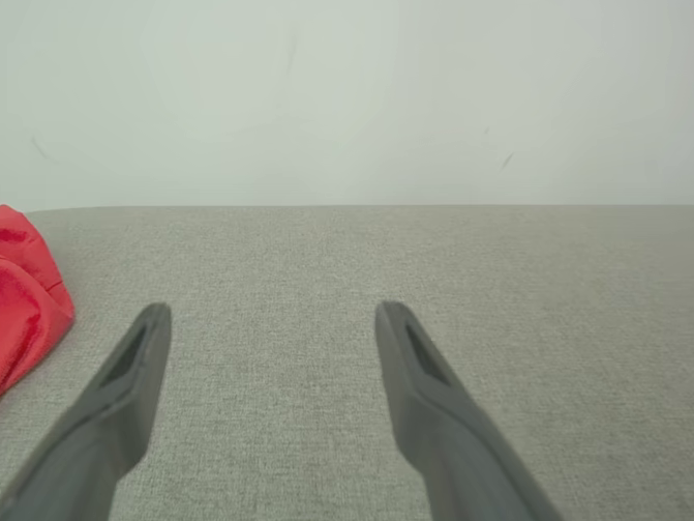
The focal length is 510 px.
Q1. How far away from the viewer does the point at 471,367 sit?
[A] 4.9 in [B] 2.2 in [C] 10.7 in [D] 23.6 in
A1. [C]

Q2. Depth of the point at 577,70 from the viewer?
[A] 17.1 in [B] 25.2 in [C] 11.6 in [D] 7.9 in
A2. [B]

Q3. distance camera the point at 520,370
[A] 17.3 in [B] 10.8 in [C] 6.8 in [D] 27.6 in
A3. [B]

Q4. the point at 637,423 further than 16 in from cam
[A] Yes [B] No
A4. [B]

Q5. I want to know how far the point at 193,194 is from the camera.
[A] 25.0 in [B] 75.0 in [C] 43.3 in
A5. [A]

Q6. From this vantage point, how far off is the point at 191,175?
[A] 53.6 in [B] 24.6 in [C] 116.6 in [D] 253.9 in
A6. [B]

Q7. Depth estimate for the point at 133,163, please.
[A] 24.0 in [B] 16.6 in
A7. [A]

